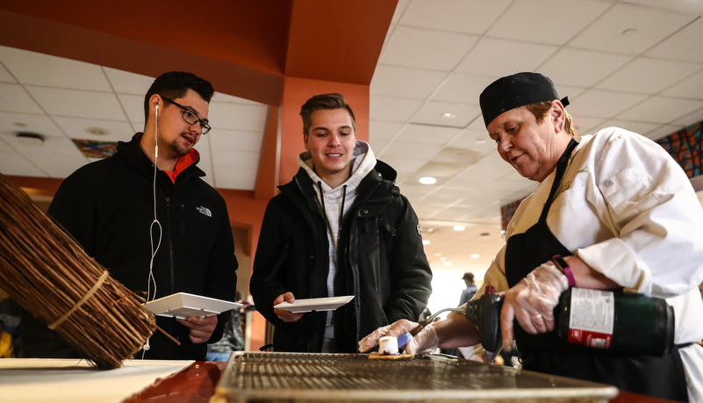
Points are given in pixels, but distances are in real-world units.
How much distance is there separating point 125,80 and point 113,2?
125 centimetres

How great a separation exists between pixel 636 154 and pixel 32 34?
133 inches

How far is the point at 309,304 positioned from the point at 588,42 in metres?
3.32

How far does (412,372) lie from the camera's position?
2.41 ft

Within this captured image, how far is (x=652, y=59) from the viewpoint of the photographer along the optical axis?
3.99 m

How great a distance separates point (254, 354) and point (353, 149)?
3.97 feet

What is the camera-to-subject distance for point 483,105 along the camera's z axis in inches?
60.2

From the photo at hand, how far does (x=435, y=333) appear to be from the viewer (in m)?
1.27

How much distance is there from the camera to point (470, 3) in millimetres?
3207

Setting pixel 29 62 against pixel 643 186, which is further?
pixel 29 62

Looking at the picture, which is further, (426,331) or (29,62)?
(29,62)

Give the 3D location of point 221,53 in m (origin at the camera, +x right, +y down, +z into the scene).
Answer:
(-0.82, -0.94, 3.17)

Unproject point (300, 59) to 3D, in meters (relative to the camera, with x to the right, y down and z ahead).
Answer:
(-0.31, -0.87, 3.06)

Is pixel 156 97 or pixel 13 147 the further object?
pixel 13 147

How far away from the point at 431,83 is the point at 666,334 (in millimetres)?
3686

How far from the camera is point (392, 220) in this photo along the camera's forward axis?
1.87m

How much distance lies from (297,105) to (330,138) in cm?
130

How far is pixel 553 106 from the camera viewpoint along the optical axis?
4.63 feet

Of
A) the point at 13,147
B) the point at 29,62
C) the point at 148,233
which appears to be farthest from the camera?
the point at 13,147

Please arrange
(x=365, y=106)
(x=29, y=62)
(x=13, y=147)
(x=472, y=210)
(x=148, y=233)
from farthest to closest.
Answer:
(x=472, y=210) → (x=13, y=147) → (x=29, y=62) → (x=365, y=106) → (x=148, y=233)

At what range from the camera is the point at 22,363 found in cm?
111

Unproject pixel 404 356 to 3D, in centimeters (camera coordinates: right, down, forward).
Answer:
(11, 32, 103)

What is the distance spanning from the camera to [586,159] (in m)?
1.15
